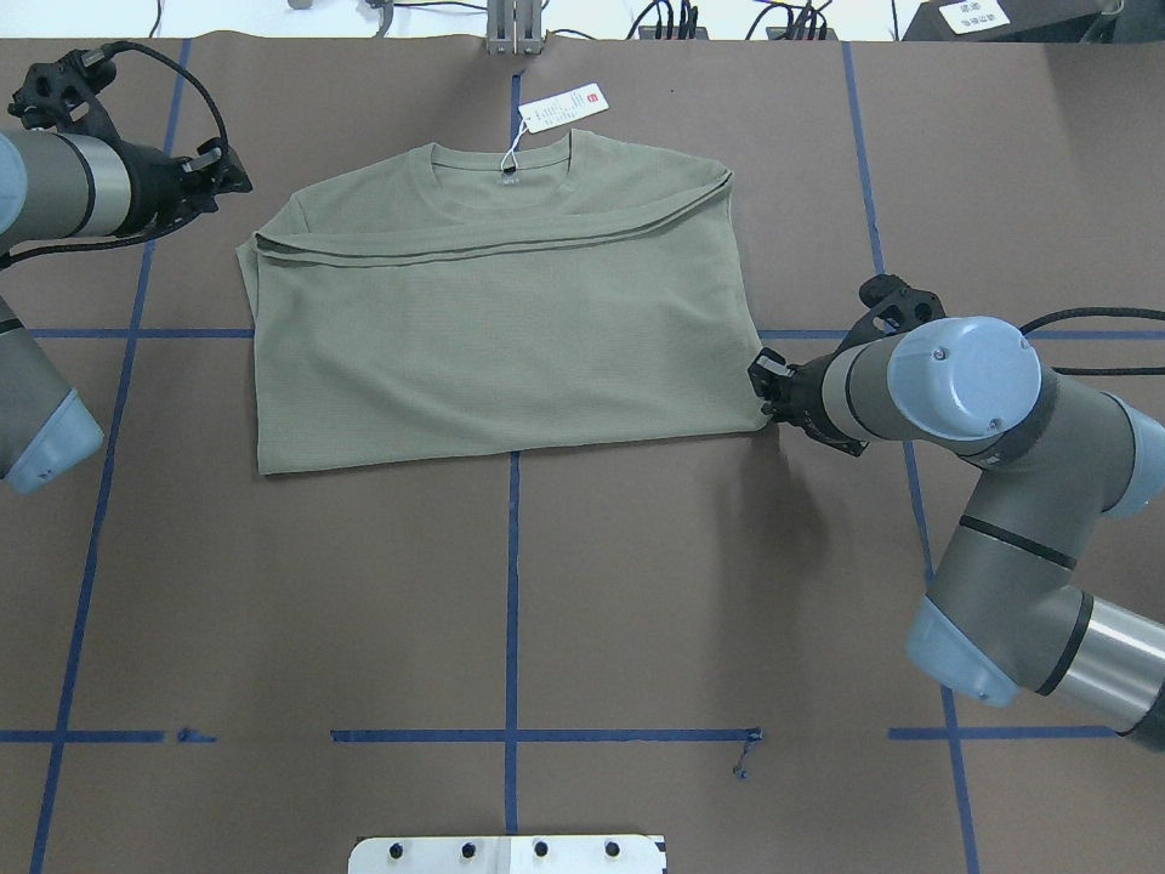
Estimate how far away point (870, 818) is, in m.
0.736
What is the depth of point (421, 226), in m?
0.934
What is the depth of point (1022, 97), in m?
1.022
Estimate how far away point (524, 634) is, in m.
0.788
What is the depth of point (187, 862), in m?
0.714
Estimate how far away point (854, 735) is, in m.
0.761
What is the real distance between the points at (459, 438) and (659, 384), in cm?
21.2
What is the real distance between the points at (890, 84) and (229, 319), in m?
0.819
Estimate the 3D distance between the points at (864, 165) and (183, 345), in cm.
78.5
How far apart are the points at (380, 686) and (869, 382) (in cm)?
49.0
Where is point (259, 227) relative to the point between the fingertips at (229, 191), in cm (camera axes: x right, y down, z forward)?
-0.6, 1.0, 10.6
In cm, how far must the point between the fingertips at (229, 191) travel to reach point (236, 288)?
12.0
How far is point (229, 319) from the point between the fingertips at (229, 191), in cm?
13.8
